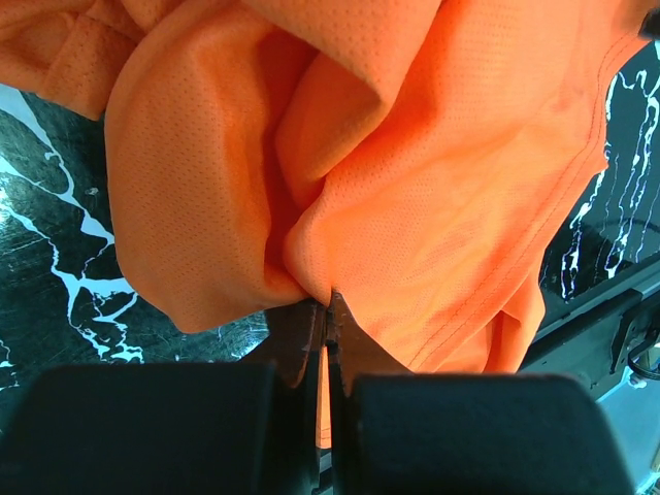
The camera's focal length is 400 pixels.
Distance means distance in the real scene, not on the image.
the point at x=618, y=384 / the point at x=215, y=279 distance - 19.3 inches
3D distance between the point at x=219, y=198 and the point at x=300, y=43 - 1.8 inches
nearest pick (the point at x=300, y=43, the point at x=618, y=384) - the point at x=300, y=43
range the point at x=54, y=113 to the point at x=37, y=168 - 0.6 inches
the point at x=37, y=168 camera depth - 4.5 inches
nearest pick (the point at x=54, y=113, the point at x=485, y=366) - the point at x=54, y=113
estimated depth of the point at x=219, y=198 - 4.0 inches
